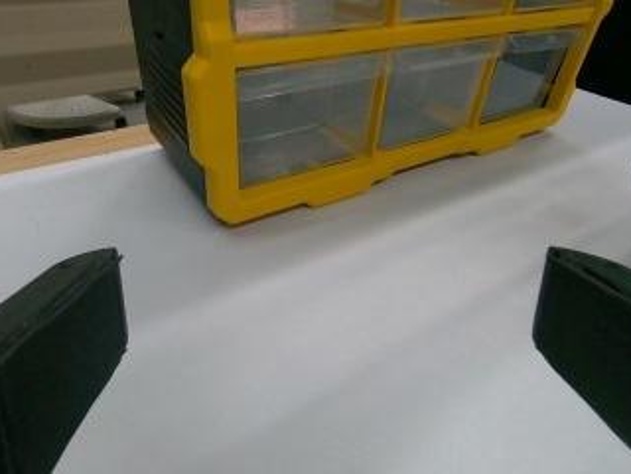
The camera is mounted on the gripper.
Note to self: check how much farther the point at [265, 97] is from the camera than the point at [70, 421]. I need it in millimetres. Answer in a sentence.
Taking the point at [70, 421] as the reference, the point at [265, 97] is farther away by 183 millimetres.
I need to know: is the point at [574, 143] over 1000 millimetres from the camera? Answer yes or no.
no
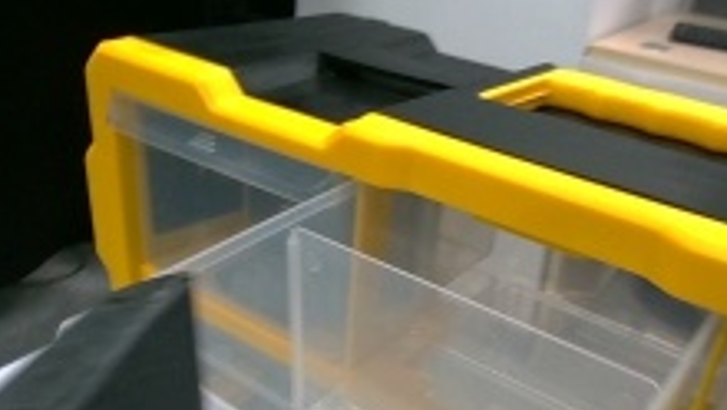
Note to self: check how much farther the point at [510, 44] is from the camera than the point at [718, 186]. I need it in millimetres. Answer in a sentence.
Taking the point at [718, 186] as the reference, the point at [510, 44] is farther away by 1270 millimetres.
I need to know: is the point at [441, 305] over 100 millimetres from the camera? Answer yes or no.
yes
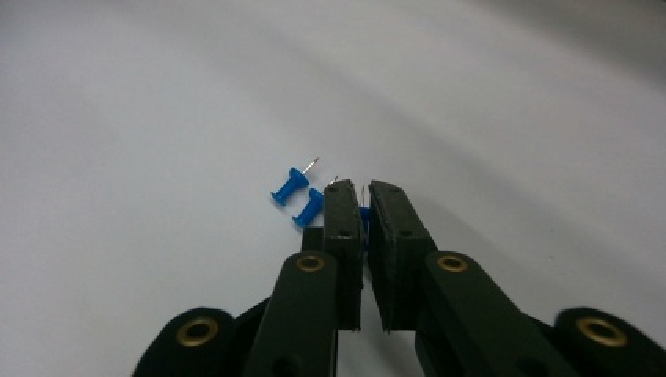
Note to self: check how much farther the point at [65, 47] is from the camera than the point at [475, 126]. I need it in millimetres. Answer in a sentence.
Taking the point at [475, 126] as the reference, the point at [65, 47] is farther away by 40 millimetres.
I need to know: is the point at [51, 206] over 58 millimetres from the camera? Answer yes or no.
yes
